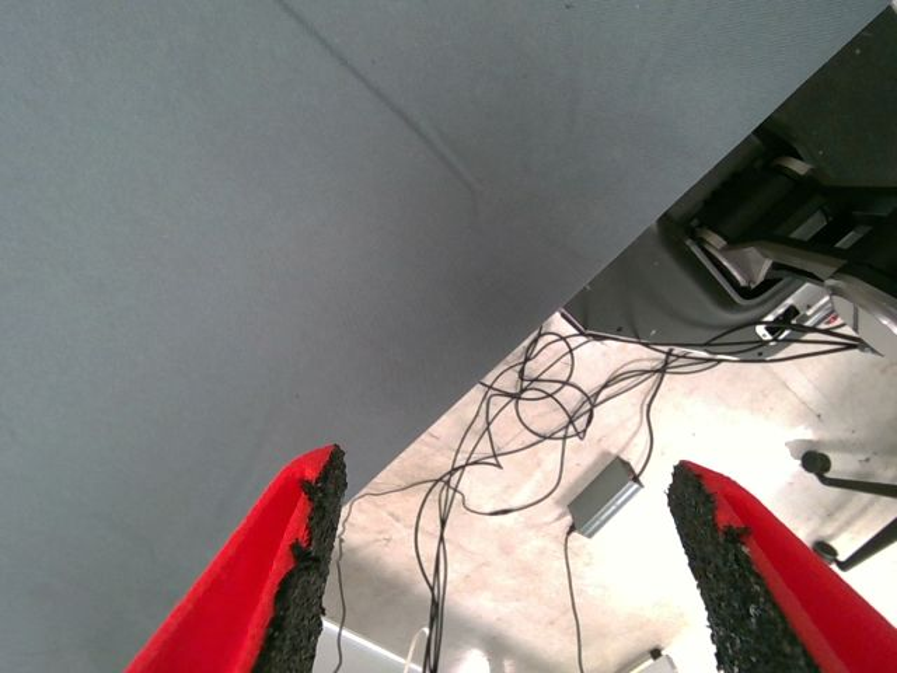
gripper aperture needed for the small grey box, in feet? Return JSON.
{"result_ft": 0.3}
How long would the small grey box be if I held it up to a ruler, in feet? Return JSON.
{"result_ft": 0.7}
Estimate the camera's range to the small grey box. Measure in feet. Return JSON.
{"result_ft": 4.7}
